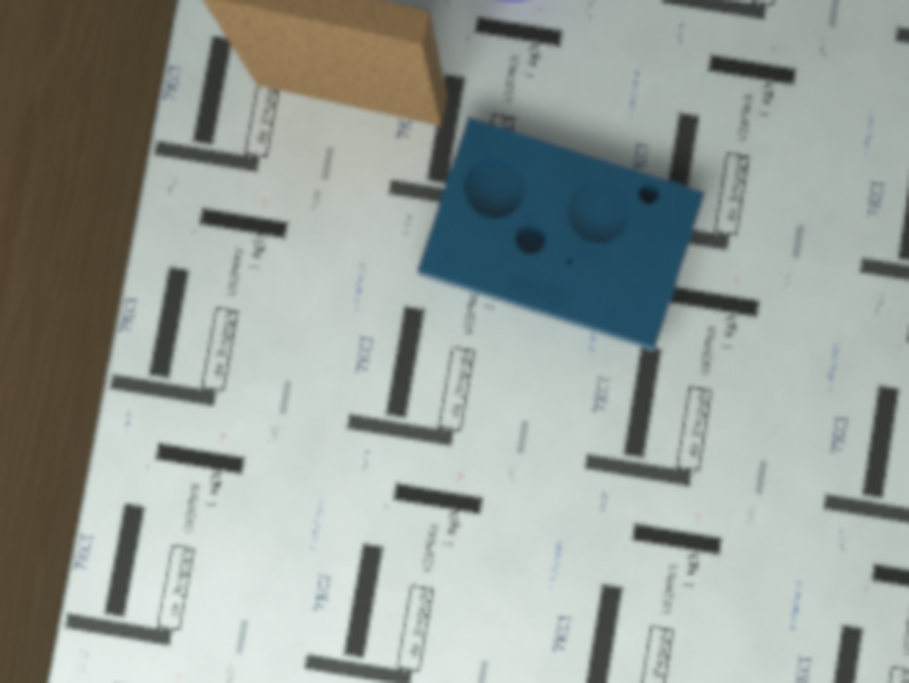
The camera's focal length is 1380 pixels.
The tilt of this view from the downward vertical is 8 degrees.
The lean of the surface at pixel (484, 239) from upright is 90 degrees.
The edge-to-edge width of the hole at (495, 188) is 5 cm.
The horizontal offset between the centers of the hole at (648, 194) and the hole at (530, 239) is 10 cm.
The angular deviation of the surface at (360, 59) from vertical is 0 degrees.
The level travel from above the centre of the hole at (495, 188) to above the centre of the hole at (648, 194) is 12 cm.
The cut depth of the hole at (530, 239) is 2 cm.
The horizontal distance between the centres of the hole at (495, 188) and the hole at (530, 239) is 5 cm.
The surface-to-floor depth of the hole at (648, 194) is 2 cm.
